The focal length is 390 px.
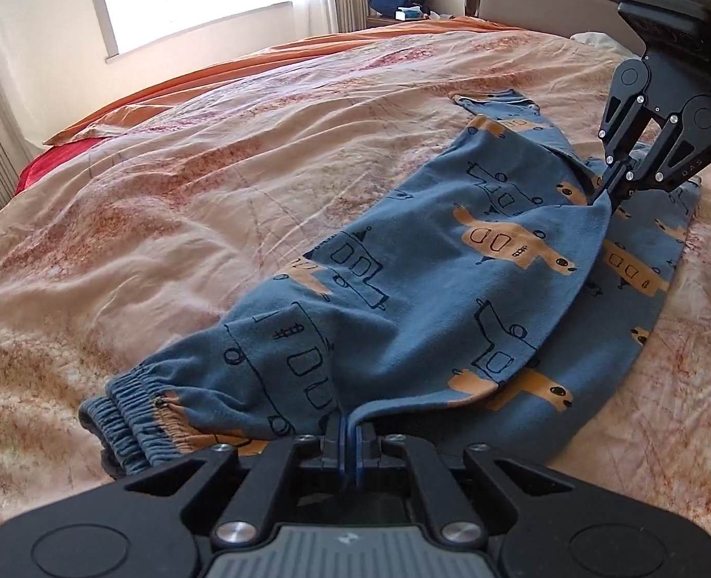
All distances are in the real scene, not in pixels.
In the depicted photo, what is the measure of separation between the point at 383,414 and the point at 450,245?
132mm

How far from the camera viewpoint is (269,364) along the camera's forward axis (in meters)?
0.159

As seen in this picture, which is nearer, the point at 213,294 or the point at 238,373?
the point at 238,373

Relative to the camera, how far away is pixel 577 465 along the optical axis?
0.532 ft

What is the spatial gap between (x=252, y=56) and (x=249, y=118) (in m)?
0.847

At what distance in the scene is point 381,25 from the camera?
1997mm

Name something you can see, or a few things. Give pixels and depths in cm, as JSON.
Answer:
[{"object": "bed", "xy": [190, 176], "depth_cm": 37.0}, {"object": "elastic cuff", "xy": [138, 414], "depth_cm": 12.3}, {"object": "pants", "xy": [398, 301], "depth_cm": 21.8}]

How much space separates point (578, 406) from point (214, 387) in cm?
18.3

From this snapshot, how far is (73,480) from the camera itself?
0.496ft

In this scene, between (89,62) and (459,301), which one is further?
(89,62)

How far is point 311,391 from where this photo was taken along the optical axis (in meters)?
0.161

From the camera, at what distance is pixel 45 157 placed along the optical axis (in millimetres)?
893

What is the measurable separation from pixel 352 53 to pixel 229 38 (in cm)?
176.4

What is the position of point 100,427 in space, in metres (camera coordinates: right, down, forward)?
(-0.100, 0.052, 0.119)

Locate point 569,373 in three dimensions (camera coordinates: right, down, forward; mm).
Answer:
(122, 45, 189)

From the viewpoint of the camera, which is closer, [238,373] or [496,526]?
[496,526]

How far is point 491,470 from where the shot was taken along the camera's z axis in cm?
7.5

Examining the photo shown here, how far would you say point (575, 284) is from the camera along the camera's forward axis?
21.8 cm
